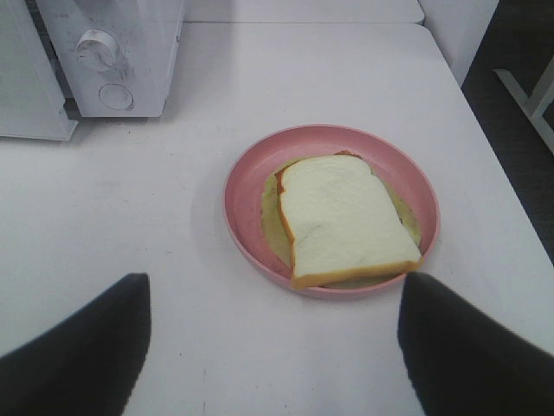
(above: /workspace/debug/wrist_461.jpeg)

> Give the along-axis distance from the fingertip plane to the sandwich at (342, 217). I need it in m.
0.244 m from the fingertips.
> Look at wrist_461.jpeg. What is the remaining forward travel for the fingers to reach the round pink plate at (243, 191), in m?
Approximately 0.320 m.
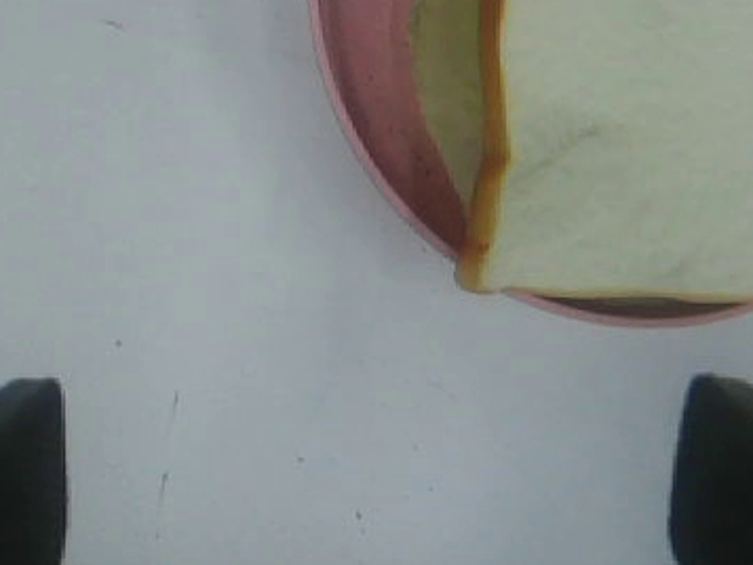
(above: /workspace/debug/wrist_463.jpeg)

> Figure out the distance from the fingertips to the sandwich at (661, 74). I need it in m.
Distance is 0.210 m.
